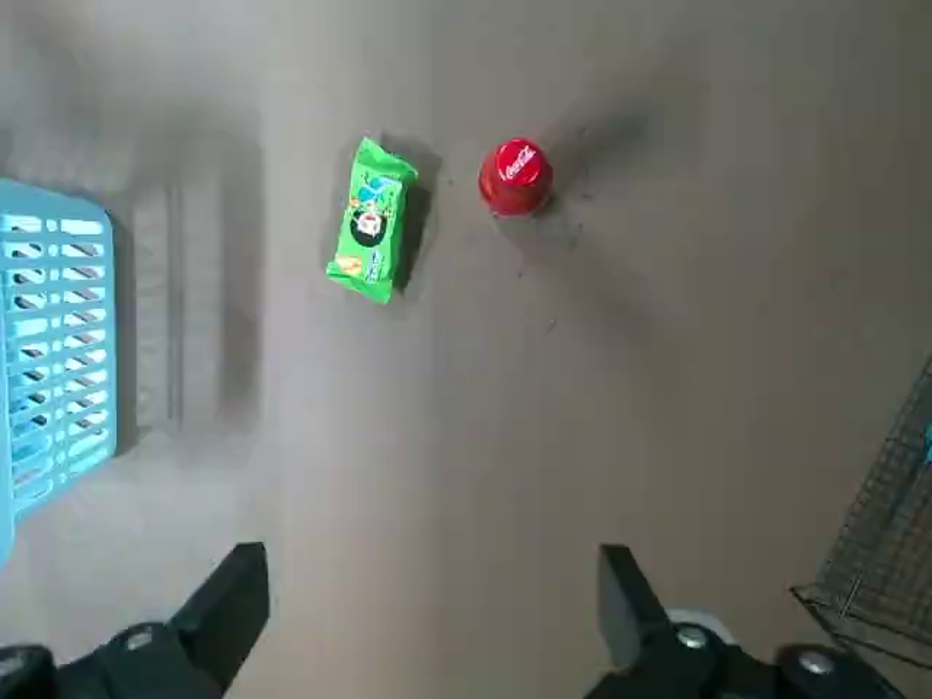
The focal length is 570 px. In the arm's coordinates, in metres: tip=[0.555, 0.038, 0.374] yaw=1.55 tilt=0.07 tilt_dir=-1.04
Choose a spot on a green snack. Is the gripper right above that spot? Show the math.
Green snack: at (364, 265)
Spot straight below the gripper: (485, 349)
Error right in the image ≈ -0.102 m
Error up in the image ≈ 0.078 m
Image right, in the arm's axes = (cos(yaw), sin(yaw)) = (cos(1.55), sin(1.55)) = (0.021, 1.000)
Image up, in the arm's axes = (-sin(yaw), cos(yaw)) = (-1.000, 0.021)
Move = error right × image right + error up × image up = -0.102 × (0.021, 1.000) + 0.078 × (-1.000, 0.021) = (-0.080, -0.100) m
New position = tip + move = (0.555, 0.038) + (-0.080, -0.100) = (0.475, -0.062) m
Distance to move = √((-0.080)² + (-0.100)²) = 0.128 m
Lined up (within 0.02 m)? 0.128 ≥ 0.02, so no
